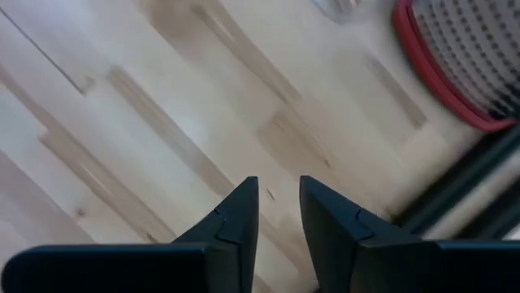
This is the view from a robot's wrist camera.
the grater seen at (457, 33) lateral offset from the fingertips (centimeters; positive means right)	+13
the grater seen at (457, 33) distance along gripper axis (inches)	4
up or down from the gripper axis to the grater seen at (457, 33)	up
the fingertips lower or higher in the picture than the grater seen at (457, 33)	lower
